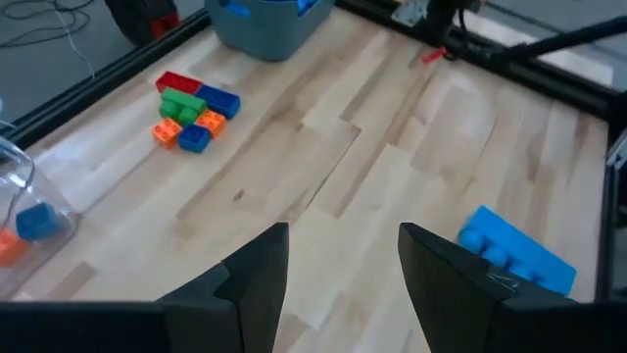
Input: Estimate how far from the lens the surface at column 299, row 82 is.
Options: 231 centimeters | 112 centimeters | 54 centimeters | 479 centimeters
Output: 54 centimeters
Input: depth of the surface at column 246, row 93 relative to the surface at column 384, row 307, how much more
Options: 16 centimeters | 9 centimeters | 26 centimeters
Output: 16 centimeters
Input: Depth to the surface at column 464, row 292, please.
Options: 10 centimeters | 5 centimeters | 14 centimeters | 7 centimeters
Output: 7 centimeters
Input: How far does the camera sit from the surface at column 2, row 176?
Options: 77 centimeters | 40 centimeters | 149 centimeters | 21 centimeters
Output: 40 centimeters
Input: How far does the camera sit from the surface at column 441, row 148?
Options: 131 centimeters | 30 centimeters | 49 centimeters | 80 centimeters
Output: 49 centimeters
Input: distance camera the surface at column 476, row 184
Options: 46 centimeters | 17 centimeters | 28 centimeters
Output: 46 centimeters
